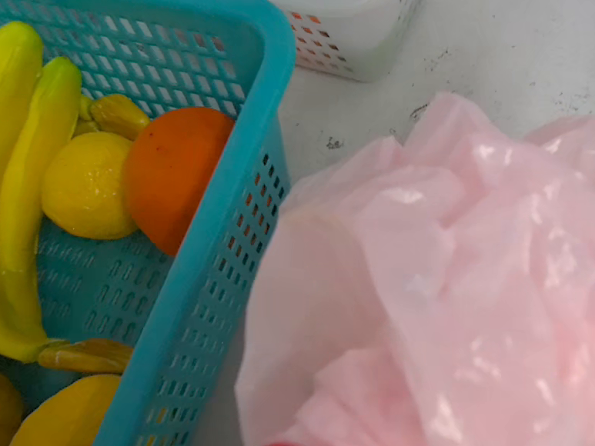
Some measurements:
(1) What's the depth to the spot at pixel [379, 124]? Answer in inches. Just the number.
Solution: 13.2
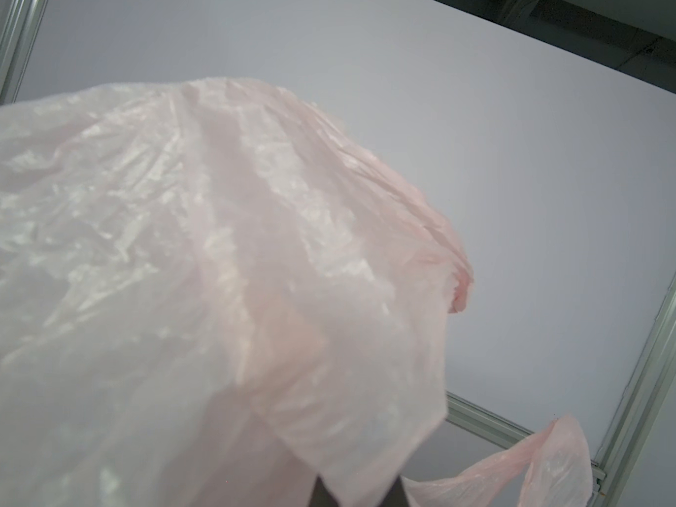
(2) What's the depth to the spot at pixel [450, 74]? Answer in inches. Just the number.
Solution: 20.2
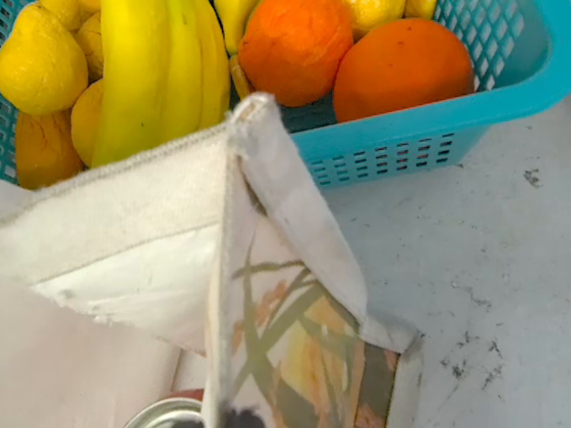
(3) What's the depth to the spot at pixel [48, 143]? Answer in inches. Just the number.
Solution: 13.8
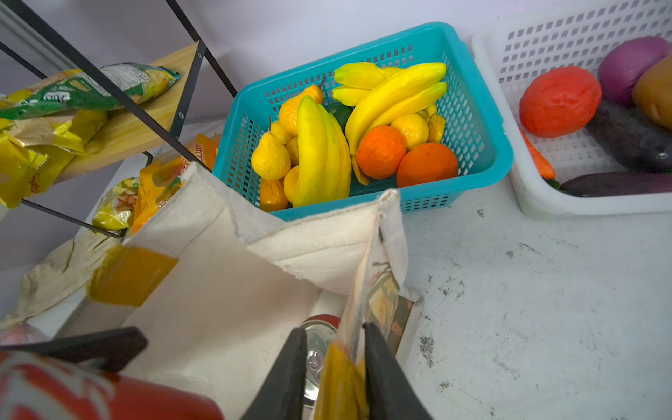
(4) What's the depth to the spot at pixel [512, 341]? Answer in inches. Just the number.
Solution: 9.5
